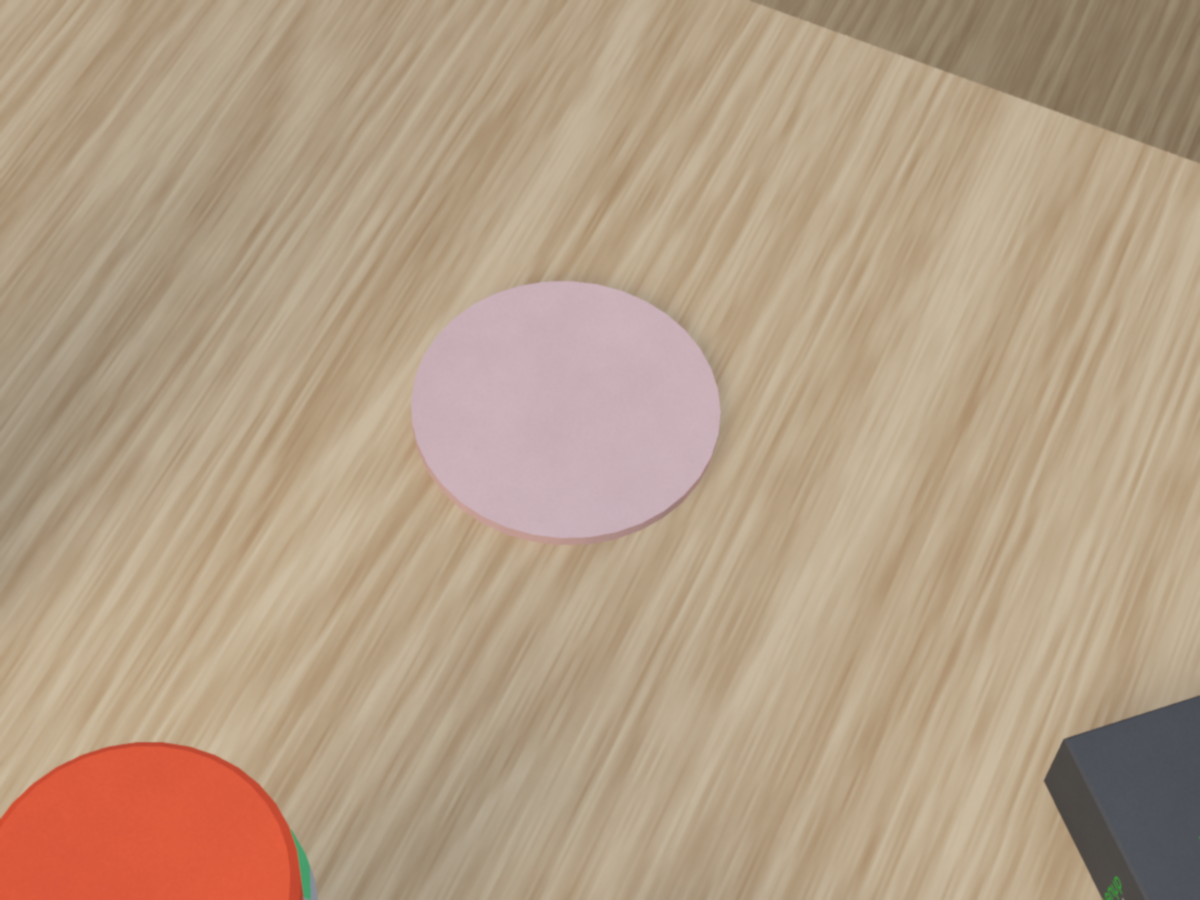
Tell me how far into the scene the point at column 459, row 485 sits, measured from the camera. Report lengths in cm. About 68.6cm
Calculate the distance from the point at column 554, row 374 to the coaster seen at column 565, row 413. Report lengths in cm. About 1.4cm
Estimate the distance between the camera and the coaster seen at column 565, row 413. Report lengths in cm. About 70.2cm
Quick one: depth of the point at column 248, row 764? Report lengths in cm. About 64.0cm
